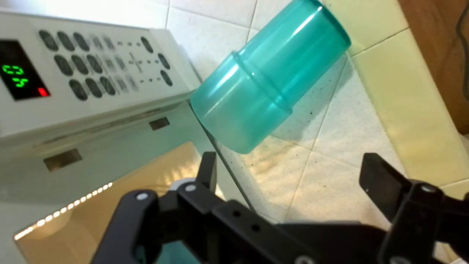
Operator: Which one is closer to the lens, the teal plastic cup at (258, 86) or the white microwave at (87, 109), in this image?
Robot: The white microwave
